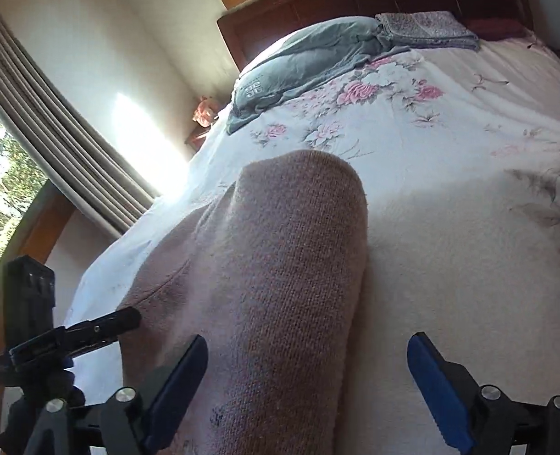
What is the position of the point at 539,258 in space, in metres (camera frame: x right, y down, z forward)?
(0.205, 0.018, 0.153)

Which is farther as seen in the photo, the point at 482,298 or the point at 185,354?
the point at 482,298

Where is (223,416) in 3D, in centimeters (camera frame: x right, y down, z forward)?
(-3.1, 9.5, 11.9)

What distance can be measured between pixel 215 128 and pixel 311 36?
1.995 ft

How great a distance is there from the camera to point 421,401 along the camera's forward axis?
0.12 metres

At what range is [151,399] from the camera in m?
0.07

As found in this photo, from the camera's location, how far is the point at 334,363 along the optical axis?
0.418ft

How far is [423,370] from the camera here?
85 mm

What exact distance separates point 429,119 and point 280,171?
58.2 centimetres

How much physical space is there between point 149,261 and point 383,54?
3.551 ft

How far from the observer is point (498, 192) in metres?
0.21

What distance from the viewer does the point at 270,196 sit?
0.18m

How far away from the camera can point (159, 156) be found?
64.33 inches

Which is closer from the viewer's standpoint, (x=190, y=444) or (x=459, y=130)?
(x=190, y=444)

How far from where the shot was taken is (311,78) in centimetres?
103.8

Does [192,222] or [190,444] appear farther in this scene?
[192,222]

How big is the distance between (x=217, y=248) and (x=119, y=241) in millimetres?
733

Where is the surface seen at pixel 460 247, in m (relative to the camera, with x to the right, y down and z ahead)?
(0.135, 0.012, 0.179)

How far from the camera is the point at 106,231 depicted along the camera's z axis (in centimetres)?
115.7

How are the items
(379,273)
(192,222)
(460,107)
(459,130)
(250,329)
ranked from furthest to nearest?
(460,107) > (459,130) > (192,222) > (379,273) > (250,329)

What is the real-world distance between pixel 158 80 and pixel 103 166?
892mm

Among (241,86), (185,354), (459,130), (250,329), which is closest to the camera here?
(185,354)

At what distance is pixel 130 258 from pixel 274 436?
1.990ft
